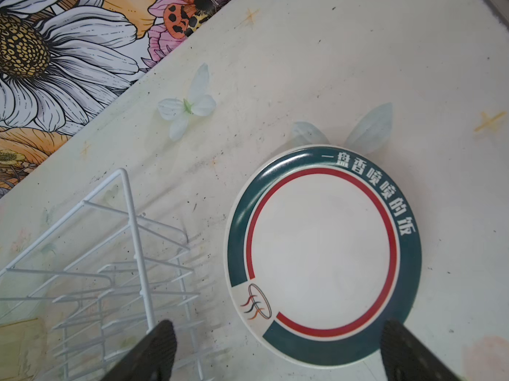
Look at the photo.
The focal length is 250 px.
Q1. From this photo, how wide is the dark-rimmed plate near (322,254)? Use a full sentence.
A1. From the image, the width of the dark-rimmed plate near (322,254) is estimated at 18.0 cm.

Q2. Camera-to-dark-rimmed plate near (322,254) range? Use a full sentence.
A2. Relative to the camera, the dark-rimmed plate near (322,254) sits at a depth of 22.0 cm.

